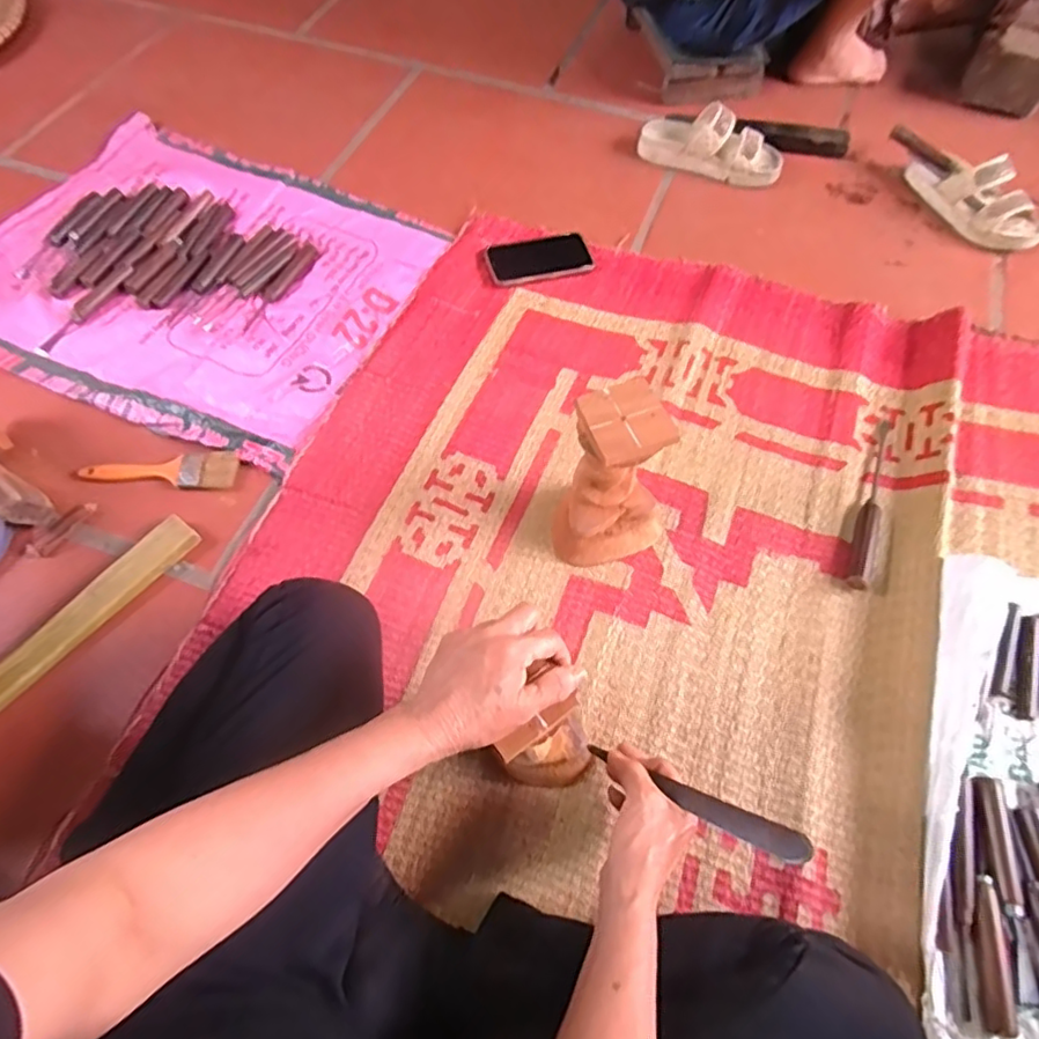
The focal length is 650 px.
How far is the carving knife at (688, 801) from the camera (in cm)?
51.9
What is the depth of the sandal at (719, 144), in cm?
103.6
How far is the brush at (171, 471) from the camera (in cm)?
76.7
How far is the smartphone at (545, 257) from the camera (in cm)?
94.6
